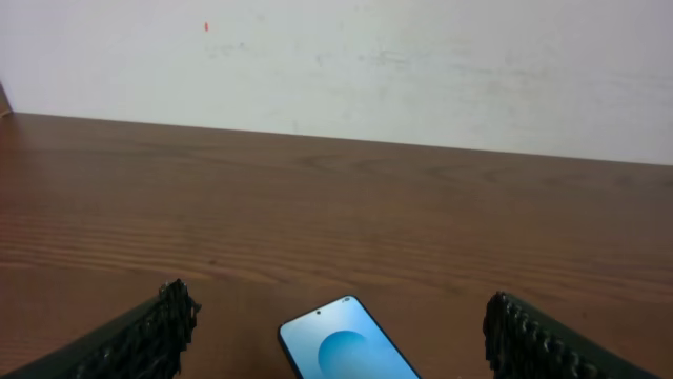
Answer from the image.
(1) When you look at this picture and think about how far things are from the camera, which would you say is nearer, the surface at [583, 208] or the surface at [337, 358]? Reply in plain English.
Solution: The surface at [337, 358] is in front.
(2) Depth reading at the surface at [413, 61]? No need to be exact. Reply in plain English.
Solution: Its depth is about 55 centimetres.
(3) How far into the scene is the surface at [312, 157], counting from the camera? No need to be exact. Reply in plain English.
Solution: The depth is 54 centimetres.
(4) What's the camera's distance to the surface at [524, 150]? No need to be exact. Reply in plain English.
Solution: It's 64 centimetres away.
(5) Compute the depth of the surface at [354, 133] in camera coordinates. No need to be exact. Reply in plain English.
Solution: About 61 centimetres.
(6) If I drew a straight line from the surface at [354, 133] to the surface at [413, 61], how long would it be? No need to be exact. Reply in plain English.
Solution: About 15 centimetres.
